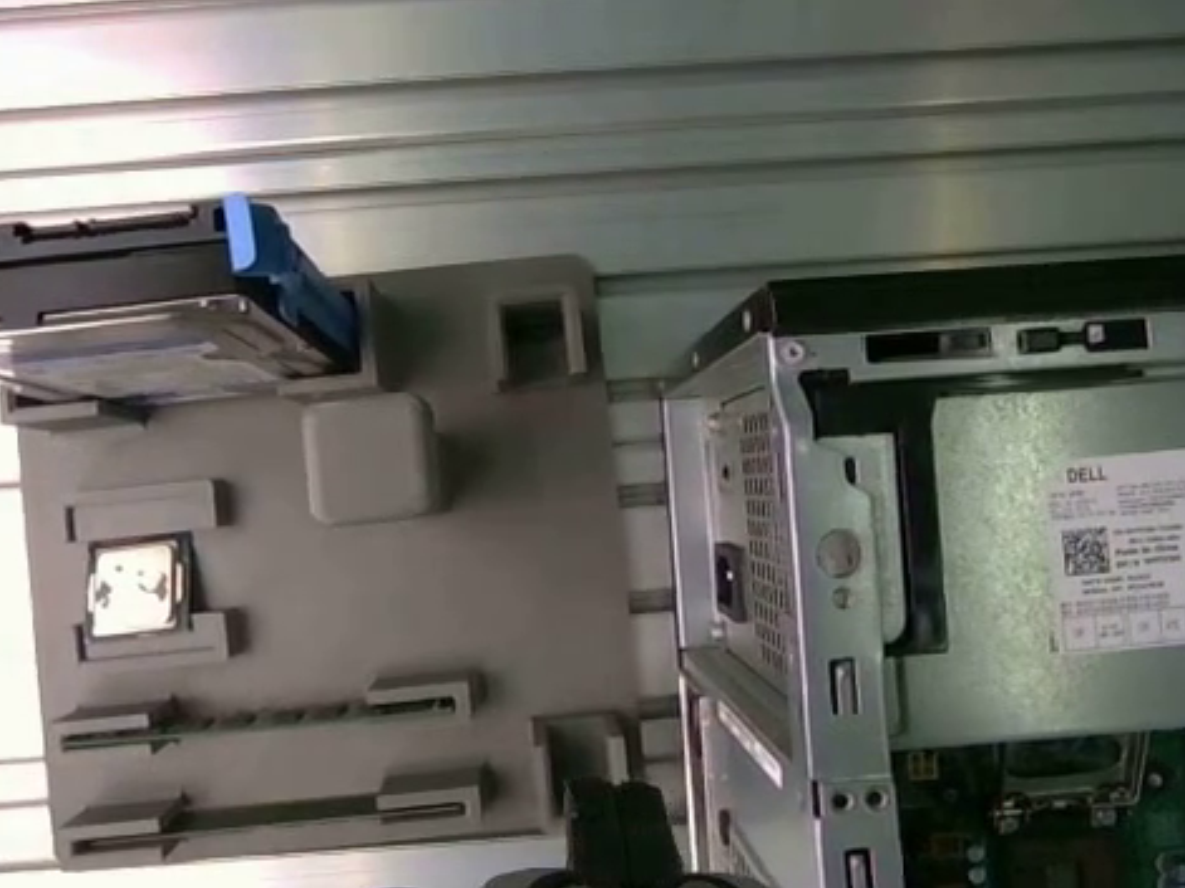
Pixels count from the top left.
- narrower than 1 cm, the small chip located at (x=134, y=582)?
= No
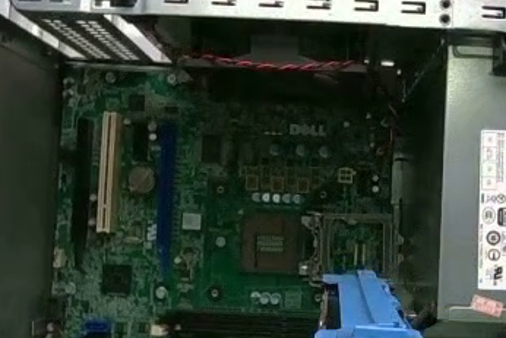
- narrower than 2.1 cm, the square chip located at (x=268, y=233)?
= No
